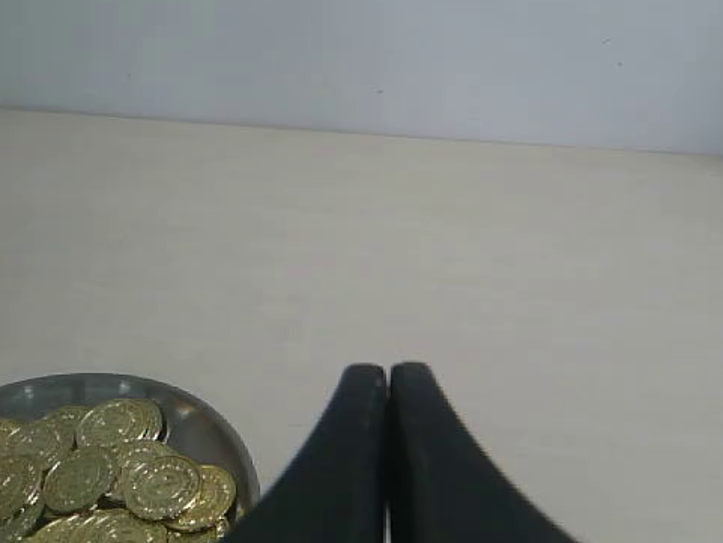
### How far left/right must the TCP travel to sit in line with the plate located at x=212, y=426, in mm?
About 86 millimetres to the left, I think.

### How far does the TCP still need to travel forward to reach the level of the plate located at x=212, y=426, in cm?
It's 22.2 centimetres.

